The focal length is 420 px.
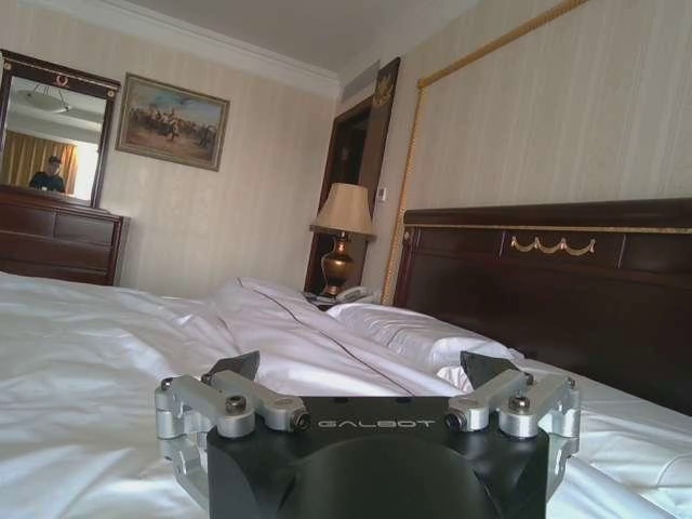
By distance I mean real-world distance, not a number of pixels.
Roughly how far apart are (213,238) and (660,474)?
136.17 inches

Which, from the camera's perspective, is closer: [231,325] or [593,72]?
[231,325]

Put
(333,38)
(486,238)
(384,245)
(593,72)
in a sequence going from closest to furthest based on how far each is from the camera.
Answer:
1. (593,72)
2. (486,238)
3. (384,245)
4. (333,38)

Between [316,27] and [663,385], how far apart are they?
3113 millimetres

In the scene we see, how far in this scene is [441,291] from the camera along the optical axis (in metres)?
1.985

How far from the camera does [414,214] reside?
7.397ft

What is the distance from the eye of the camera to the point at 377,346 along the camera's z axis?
0.888 meters

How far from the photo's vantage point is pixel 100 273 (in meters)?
2.952

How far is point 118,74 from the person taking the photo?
3289 mm

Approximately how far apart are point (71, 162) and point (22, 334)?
2848 mm

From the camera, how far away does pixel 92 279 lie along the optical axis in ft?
9.659

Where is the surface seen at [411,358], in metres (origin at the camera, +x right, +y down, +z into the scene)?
(0.236, 0.322, 1.420)

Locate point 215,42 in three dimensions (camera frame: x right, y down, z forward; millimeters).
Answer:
(-1051, -1847, 3530)

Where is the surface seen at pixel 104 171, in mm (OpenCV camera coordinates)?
(-1852, -715, 3294)

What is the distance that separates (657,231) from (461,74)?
4.576 ft

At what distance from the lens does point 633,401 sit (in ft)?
3.121

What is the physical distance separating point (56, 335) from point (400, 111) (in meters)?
2.380

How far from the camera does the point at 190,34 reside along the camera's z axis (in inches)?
135.92

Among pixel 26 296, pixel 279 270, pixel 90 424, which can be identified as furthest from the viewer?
pixel 279 270

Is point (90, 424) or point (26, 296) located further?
point (26, 296)

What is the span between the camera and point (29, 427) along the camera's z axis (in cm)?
56.1

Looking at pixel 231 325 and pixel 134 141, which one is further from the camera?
pixel 134 141

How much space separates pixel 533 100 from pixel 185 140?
9.115ft
